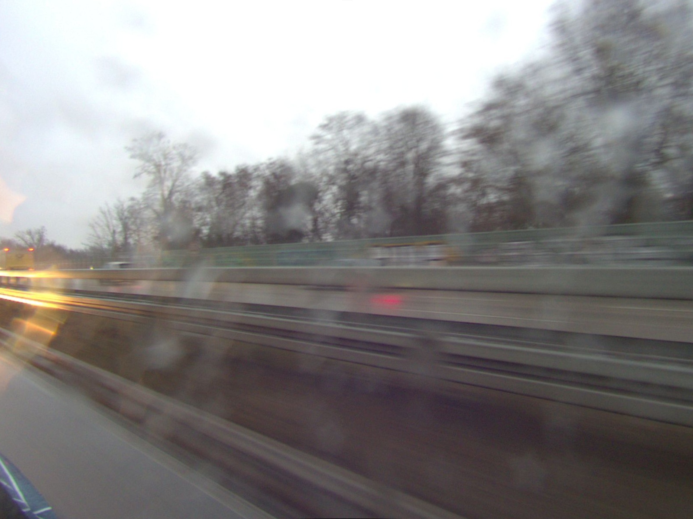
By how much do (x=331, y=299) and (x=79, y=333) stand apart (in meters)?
7.28

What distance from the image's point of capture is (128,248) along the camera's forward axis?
164 feet

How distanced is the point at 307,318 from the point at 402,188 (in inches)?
686

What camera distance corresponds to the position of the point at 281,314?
36.8 ft

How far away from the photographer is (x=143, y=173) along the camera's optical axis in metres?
44.1

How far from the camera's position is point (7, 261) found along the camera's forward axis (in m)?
48.6

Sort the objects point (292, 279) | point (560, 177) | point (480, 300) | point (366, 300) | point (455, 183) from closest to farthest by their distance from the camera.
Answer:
point (480, 300)
point (366, 300)
point (560, 177)
point (455, 183)
point (292, 279)

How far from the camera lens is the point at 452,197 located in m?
23.6

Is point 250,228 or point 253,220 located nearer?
point 250,228

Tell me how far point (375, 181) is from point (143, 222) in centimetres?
3035

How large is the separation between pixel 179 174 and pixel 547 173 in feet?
121

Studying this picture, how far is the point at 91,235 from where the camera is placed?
56.9 m

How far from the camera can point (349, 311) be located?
11.7 metres

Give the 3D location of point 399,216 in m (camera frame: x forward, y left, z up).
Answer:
(26.34, -3.28, 2.56)

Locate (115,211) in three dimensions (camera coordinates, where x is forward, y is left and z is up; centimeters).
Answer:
(5665, 3017, 609)

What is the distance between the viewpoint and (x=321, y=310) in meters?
12.3

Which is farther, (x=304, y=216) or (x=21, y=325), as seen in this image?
(x=304, y=216)

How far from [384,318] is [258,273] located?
22.2m

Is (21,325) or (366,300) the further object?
(21,325)

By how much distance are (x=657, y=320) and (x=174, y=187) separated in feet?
156

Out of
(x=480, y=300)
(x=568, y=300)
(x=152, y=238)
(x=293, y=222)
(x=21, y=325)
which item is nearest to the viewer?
(x=568, y=300)

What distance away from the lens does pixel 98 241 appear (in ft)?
186

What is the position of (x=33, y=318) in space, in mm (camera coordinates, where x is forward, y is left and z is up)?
(12007, 8630, -1572)
